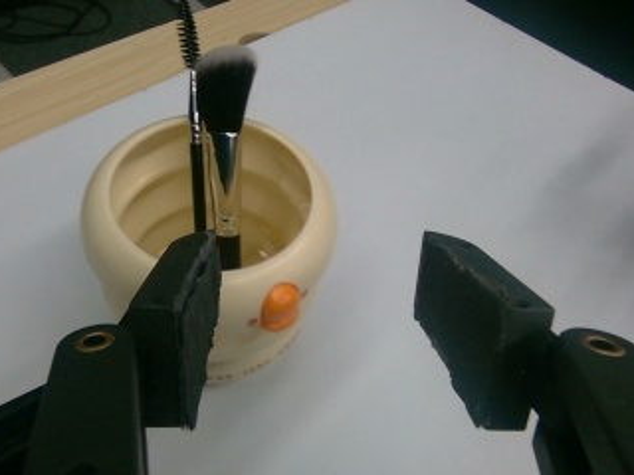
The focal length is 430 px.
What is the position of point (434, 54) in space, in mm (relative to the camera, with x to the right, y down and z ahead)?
(117, -184, 442)

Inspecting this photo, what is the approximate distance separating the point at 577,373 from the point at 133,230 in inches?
7.43

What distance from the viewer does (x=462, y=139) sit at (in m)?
0.373

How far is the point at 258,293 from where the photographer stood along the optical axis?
14.8 cm

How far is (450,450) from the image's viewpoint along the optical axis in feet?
0.746

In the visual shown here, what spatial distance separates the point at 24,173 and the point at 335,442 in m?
0.252

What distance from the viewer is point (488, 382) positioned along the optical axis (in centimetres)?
7.7

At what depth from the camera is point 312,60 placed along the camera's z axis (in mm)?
398

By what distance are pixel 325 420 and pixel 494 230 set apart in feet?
0.612

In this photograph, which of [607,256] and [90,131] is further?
[607,256]

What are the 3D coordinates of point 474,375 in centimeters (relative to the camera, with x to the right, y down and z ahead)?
(2.9, 2.5, 8.1)

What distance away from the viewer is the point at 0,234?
239mm

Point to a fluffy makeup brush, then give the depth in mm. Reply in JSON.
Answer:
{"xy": [226, 90], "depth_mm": 167}

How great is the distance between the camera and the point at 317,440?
0.215m

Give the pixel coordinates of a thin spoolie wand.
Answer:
[189,30]

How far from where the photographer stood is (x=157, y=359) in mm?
70

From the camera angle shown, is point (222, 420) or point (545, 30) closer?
point (222, 420)

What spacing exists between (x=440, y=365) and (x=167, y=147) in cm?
19.0

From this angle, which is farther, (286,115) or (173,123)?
(286,115)
